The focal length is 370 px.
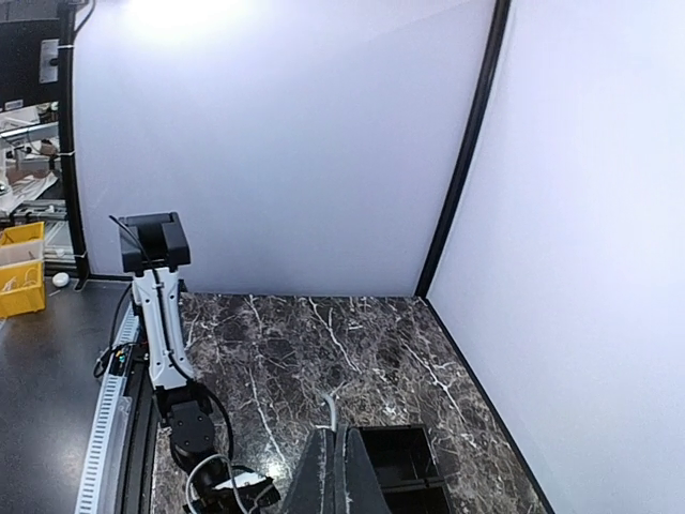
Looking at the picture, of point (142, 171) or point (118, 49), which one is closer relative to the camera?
point (118, 49)

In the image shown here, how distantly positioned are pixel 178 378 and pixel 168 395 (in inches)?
1.23

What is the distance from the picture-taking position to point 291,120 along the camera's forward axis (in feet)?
2.652

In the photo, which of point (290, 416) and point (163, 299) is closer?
point (163, 299)

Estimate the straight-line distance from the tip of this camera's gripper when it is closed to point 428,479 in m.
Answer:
0.529

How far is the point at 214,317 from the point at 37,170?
1447mm

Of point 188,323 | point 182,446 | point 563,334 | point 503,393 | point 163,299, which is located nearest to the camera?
point 182,446

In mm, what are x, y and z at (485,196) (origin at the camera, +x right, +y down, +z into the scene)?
(391, -157, 875)

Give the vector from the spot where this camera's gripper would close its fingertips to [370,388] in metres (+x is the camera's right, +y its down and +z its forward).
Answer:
(0.083, 0.230, 0.665)

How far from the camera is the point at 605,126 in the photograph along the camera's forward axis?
0.508 metres

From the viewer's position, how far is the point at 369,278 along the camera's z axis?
109.7cm

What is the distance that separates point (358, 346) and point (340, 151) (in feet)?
1.561

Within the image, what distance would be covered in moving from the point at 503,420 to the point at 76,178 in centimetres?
118.2

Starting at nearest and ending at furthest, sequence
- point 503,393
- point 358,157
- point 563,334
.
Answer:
point 563,334 < point 503,393 < point 358,157

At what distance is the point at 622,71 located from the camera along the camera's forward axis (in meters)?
0.450

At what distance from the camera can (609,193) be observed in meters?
0.512

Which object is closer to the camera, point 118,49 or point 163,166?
point 118,49

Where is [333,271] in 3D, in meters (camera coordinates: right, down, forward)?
(0.003, 0.039, 1.052)

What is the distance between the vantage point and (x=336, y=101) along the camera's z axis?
80.6cm

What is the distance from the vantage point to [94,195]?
2.562ft

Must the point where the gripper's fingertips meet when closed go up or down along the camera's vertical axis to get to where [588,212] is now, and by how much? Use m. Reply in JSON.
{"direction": "up", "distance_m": 0.135}

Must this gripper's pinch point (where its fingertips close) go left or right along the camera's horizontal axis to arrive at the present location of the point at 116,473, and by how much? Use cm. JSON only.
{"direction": "left", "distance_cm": 36.0}

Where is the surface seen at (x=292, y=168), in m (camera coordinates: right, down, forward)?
(-0.096, -0.216, 0.870)

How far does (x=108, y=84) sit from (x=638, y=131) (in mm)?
1054

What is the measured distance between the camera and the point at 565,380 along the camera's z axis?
58.0 cm

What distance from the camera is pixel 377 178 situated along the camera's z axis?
933 mm

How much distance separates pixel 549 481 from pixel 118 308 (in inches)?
41.45
